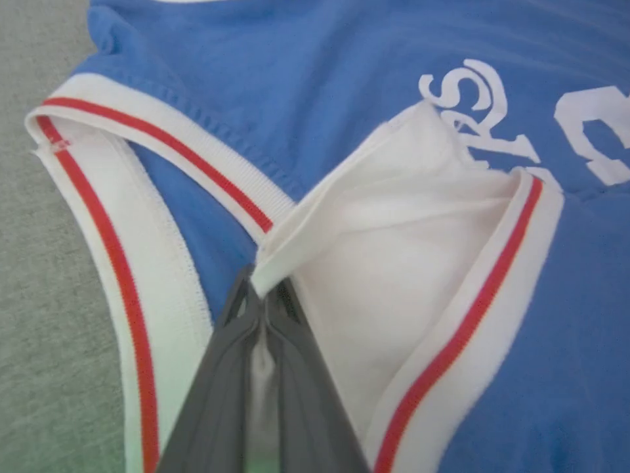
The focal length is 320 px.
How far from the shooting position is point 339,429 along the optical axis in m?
0.058

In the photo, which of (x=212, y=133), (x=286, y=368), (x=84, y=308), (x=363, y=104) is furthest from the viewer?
(x=363, y=104)

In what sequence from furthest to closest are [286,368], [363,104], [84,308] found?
1. [363,104]
2. [84,308]
3. [286,368]

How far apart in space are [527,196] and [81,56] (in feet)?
0.611

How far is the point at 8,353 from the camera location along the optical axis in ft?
0.263

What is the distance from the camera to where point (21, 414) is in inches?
3.00

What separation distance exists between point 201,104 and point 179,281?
0.227 ft

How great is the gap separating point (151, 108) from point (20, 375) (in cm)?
9.0

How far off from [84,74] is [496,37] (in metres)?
0.208

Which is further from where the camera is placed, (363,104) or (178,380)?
(363,104)

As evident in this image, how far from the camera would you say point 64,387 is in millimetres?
81

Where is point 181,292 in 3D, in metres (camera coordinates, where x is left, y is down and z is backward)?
(0.039, 0.017, -0.092)

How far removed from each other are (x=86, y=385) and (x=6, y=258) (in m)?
0.048

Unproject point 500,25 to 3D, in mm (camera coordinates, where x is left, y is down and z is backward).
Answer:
(-107, -123, -194)

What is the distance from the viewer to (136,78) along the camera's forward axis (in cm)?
10.6

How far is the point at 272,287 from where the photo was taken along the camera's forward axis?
90 mm

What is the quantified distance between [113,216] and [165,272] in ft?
0.084

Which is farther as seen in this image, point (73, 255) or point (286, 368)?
point (73, 255)

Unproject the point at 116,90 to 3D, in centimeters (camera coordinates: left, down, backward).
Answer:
(6.8, -5.0, -10.2)

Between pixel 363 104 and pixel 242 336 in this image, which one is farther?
pixel 363 104

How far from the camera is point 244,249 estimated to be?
0.101 metres

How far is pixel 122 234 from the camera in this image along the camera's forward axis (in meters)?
0.094

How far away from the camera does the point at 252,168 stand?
10.9cm
